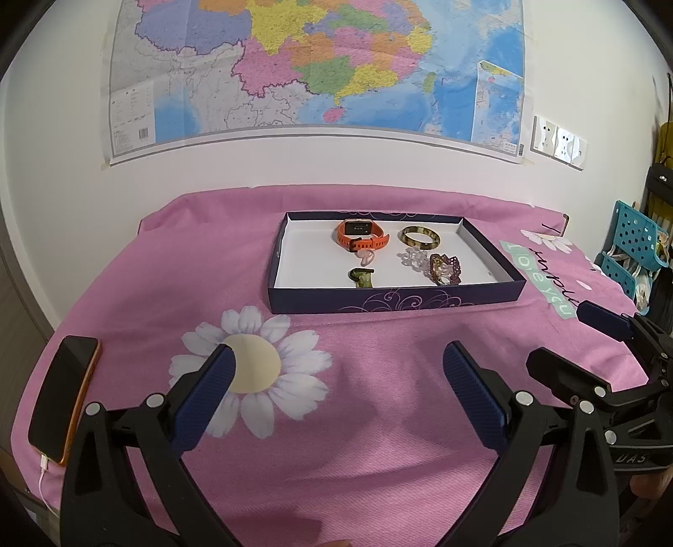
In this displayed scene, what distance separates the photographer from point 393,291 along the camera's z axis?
24.1 cm

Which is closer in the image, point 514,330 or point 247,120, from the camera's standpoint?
point 514,330

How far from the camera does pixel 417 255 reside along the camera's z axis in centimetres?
34.8

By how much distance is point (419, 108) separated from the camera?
0.39m

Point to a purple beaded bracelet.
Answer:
(446,269)

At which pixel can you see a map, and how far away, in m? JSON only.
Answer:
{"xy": [316, 67], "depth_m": 0.341}

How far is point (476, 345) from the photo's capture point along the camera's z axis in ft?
0.71

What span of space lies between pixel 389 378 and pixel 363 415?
4.0 centimetres

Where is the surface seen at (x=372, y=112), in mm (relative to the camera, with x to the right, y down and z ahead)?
(60, -282, 396)

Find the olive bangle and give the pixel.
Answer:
[421,238]

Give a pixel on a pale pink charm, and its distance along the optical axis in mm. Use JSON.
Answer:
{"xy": [365, 256], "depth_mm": 333}

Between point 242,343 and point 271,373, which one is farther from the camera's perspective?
point 242,343

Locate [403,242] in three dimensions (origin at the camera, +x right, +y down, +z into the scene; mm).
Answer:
(97, -43, 376)

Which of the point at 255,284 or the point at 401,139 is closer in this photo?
the point at 255,284

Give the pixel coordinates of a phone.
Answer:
(63, 400)

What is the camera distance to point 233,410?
6.26 inches

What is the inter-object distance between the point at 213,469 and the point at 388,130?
20.44 inches

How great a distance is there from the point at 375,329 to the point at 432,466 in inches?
5.32

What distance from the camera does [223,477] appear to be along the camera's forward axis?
0.12 metres

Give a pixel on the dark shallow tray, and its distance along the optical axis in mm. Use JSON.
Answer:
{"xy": [396, 301], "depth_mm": 249}

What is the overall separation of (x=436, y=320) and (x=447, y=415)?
0.10 meters

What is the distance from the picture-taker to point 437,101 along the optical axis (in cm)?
38.2

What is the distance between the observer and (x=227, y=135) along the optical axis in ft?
1.30
